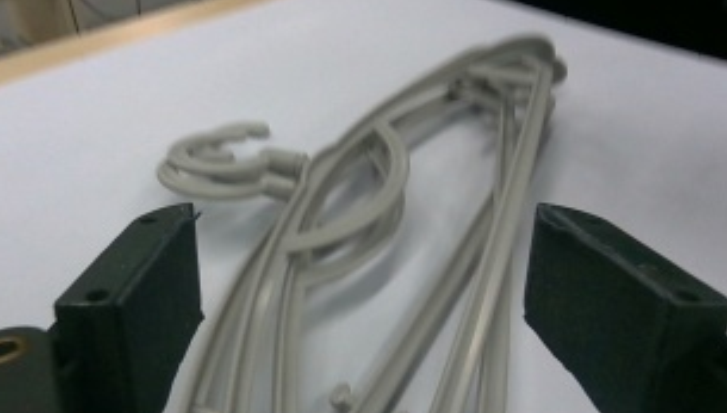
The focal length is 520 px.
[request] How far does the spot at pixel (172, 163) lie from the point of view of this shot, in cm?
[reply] about 29.9 cm
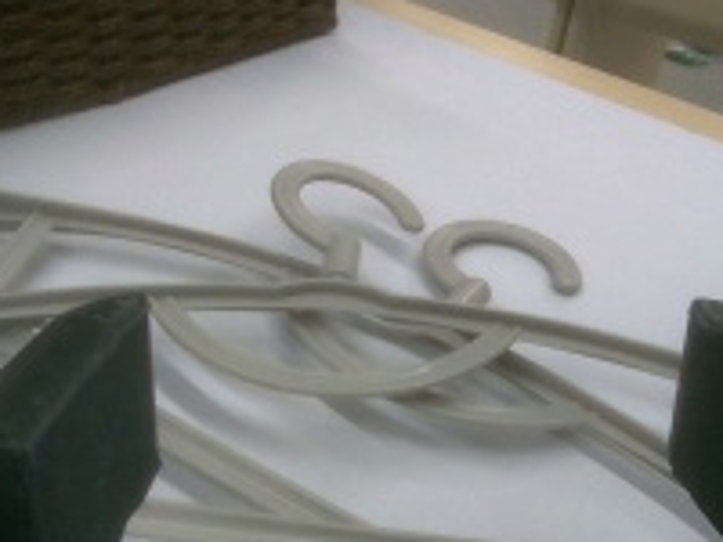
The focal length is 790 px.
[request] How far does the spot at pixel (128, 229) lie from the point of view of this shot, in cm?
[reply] about 30.7 cm
